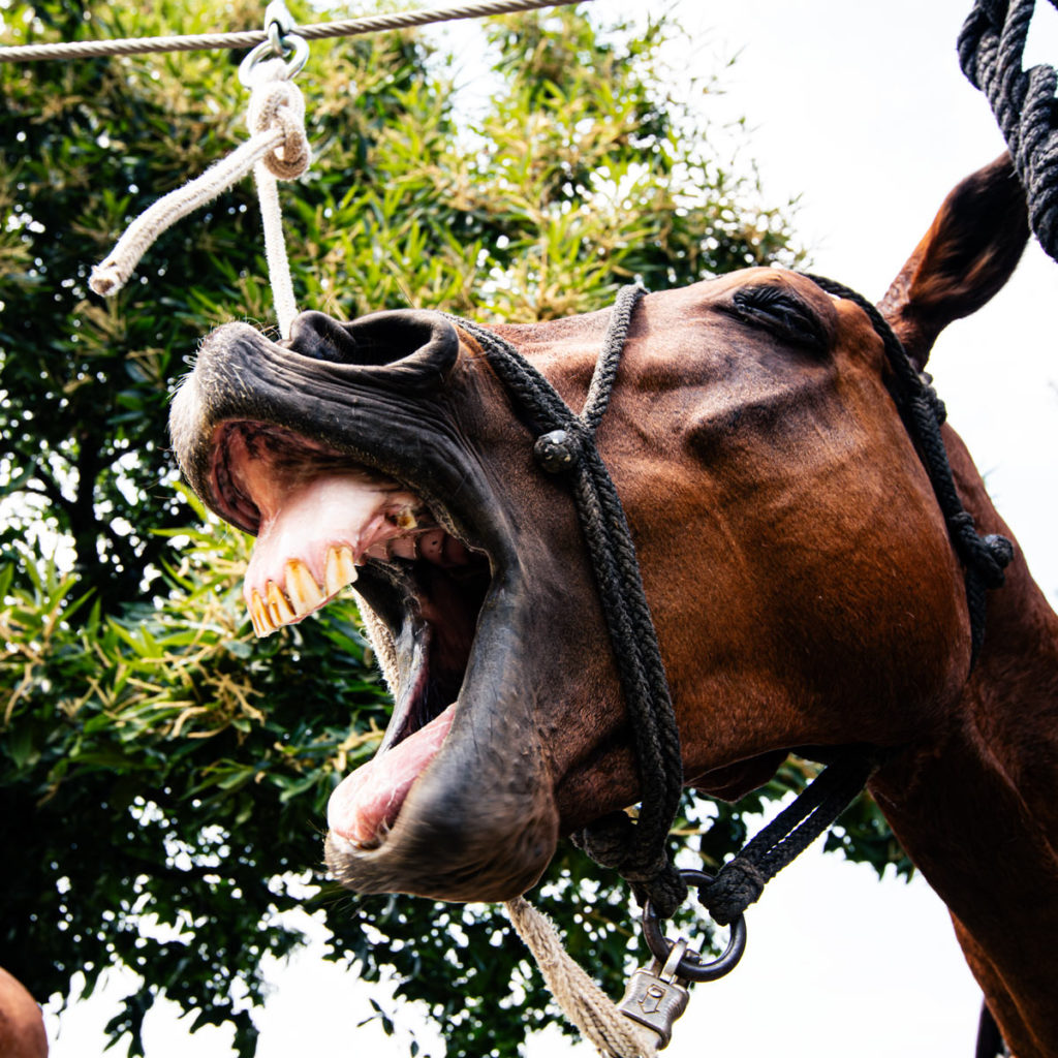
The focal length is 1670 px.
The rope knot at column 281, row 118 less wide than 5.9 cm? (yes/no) yes
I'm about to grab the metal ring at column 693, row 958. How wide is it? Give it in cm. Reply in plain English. My estimate is 6.3 cm.
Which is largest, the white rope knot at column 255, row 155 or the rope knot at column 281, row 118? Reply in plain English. the white rope knot
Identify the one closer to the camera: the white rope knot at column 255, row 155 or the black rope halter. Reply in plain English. the black rope halter
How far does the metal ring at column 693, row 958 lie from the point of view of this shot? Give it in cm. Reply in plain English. The depth is 97.0 cm.
